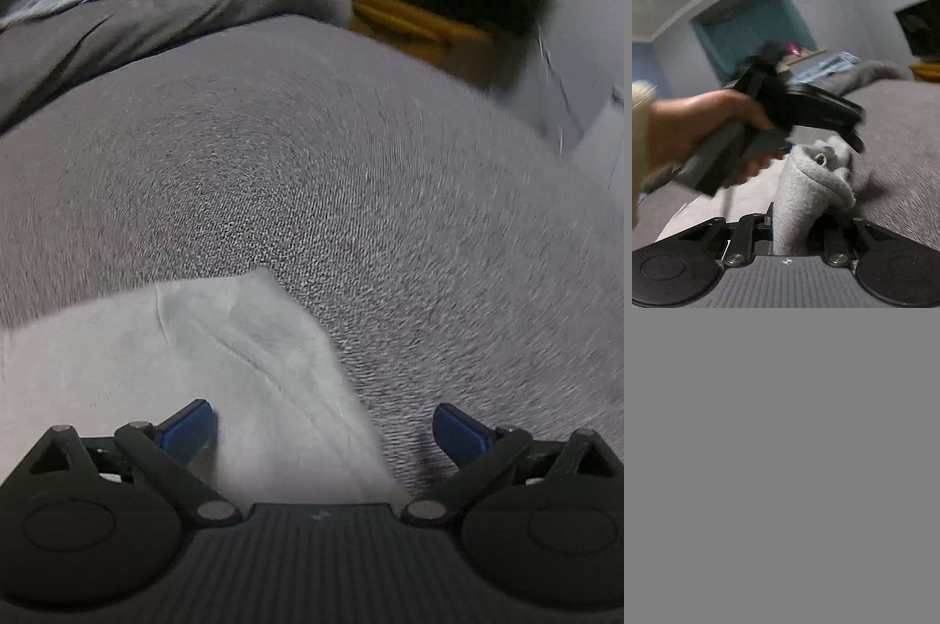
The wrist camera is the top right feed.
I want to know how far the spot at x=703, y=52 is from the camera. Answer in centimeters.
223.5 centimeters
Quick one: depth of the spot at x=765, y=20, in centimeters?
229.1 centimeters
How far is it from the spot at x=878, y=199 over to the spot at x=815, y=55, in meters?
2.560 meters
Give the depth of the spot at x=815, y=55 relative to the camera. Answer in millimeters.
2266 millimeters
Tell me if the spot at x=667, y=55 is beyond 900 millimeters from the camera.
yep
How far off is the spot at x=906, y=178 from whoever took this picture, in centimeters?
21.9 centimeters
